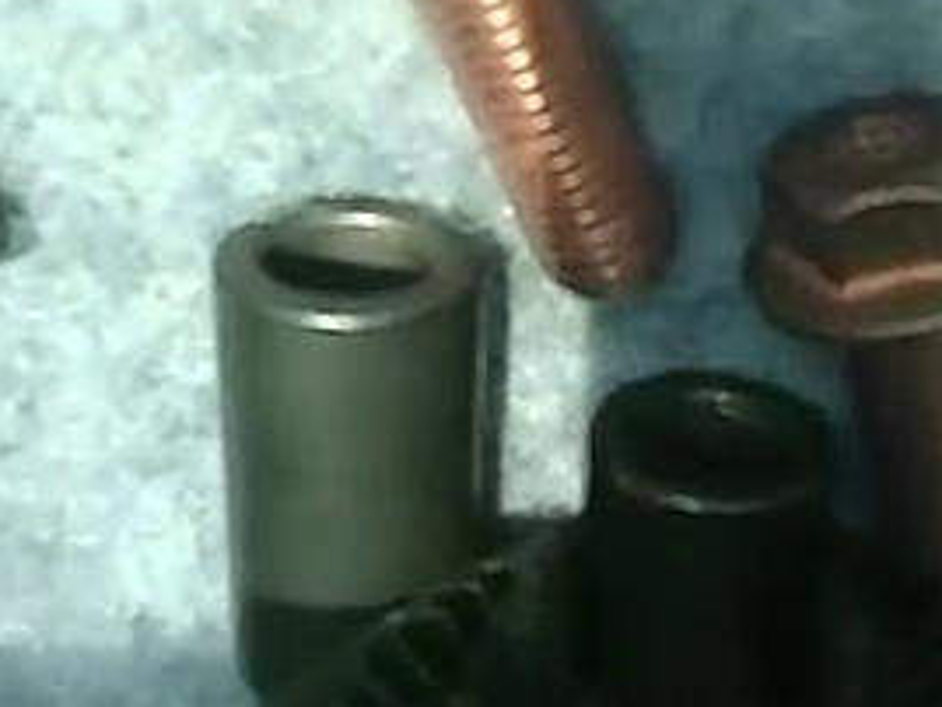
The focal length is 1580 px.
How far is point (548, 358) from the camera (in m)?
0.117
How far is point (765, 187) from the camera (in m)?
0.097
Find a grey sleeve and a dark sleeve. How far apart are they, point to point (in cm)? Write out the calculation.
Grey sleeve: pixel (355, 390), depth ≈ 10.1 cm
Dark sleeve: pixel (698, 628), depth ≈ 10.9 cm
Difference in the image plane ≈ 2.8 cm
Depth difference = 10.9 − 10.1 = 0.8 cm
Distance = √(difference in the image plane² + depth difference²) = √(2.8² + 0.8²) = 2.9 cm
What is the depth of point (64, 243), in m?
0.112
